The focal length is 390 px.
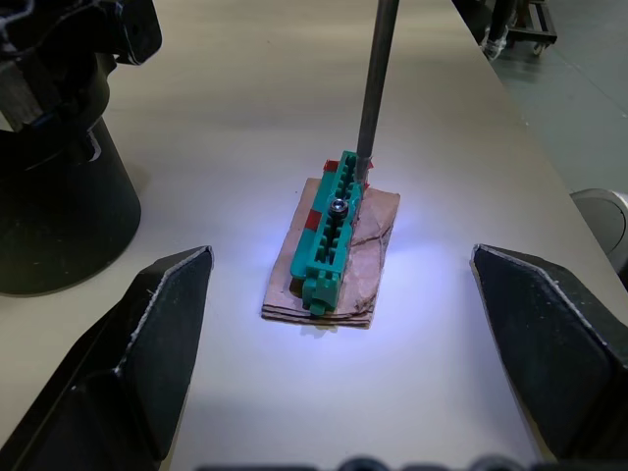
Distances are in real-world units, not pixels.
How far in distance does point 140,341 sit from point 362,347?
51 millimetres

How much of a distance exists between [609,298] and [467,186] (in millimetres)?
51

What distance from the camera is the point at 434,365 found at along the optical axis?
0.296 ft

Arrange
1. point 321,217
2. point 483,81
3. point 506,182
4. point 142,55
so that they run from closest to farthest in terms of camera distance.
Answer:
point 142,55 < point 321,217 < point 506,182 < point 483,81

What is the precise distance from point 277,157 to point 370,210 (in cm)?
4.3

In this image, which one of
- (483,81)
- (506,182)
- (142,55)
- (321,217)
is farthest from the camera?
(483,81)

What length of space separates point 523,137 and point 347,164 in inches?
3.35

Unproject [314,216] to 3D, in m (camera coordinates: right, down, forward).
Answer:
(0.000, -0.003, 0.101)

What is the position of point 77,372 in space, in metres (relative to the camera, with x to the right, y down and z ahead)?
(-0.035, 0.021, 0.056)

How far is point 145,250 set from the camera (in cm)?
11.1

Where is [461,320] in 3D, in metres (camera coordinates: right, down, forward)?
(0.038, 0.023, 0.098)

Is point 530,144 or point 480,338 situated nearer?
point 480,338

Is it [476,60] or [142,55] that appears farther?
[476,60]

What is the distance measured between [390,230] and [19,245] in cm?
9.3

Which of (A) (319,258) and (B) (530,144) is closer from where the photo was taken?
(A) (319,258)

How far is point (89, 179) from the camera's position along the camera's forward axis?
9.1cm

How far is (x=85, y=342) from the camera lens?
0.062m

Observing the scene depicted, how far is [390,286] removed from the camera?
10.4 centimetres

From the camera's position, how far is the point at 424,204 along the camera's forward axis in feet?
0.406

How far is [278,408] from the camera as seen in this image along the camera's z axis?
0.084 m

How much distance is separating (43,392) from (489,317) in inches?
3.72

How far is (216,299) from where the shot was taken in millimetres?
101

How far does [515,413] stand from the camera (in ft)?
0.272
